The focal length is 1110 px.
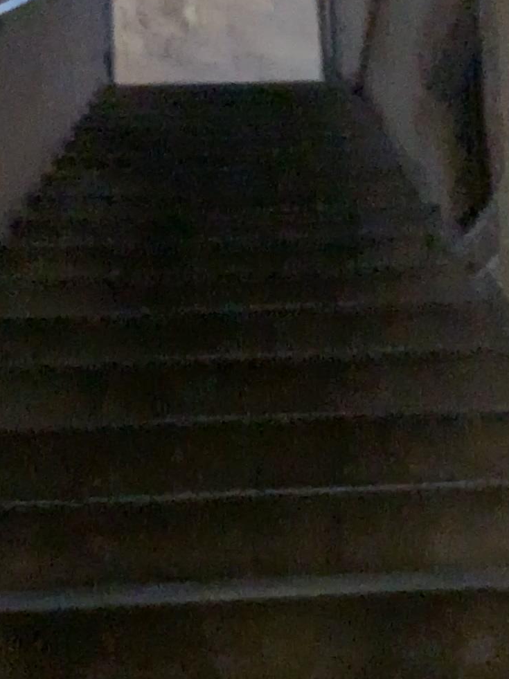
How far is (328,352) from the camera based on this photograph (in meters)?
3.14

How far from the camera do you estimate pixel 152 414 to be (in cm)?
277

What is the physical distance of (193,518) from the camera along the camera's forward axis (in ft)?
7.69

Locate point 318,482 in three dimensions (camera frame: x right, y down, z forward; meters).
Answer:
(0.14, 0.32, 2.47)

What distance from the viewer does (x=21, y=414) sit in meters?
2.77

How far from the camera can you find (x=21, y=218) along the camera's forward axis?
4378mm

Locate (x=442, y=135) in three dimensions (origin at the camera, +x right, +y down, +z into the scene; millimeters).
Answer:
(726, -788, 4272)

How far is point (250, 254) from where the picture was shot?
394 cm

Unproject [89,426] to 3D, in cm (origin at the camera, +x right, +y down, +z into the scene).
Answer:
(-40, 21, 271)

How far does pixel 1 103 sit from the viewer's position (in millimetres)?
4114

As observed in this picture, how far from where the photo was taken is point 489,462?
252 cm

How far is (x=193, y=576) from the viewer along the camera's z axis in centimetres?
215
